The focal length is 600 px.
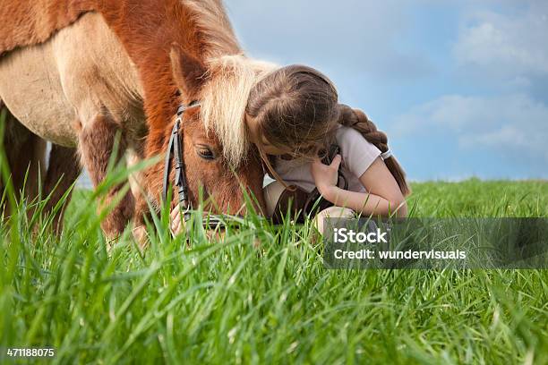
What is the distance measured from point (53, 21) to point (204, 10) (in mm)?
1150

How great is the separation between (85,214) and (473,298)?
4.68 feet

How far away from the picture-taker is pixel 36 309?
1334 millimetres

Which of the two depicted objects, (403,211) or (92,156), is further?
(92,156)

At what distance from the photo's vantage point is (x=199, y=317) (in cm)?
131

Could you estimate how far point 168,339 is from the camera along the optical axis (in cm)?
113

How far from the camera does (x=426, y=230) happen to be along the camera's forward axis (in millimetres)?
2730

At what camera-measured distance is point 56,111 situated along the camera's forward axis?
4254 mm

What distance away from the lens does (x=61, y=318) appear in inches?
52.1

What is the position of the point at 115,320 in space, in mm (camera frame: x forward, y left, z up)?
(1135, 301, -262)

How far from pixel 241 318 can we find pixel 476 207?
4180 mm

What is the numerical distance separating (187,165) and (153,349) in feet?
6.21

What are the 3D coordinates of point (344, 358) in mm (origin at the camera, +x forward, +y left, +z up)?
(1229, -144, -361)

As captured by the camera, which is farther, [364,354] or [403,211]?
[403,211]

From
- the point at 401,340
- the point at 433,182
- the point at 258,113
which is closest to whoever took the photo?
the point at 401,340

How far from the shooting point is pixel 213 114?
283cm

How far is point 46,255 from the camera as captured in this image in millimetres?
2125

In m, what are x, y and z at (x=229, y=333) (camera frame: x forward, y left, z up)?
(1.28, 0.10, -0.32)

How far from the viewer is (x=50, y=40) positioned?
409cm

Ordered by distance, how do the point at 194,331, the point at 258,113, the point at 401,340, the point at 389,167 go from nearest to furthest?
the point at 194,331 → the point at 401,340 → the point at 258,113 → the point at 389,167

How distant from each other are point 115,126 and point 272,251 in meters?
2.24

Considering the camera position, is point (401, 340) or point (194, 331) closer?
point (194, 331)

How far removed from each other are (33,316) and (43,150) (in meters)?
4.34
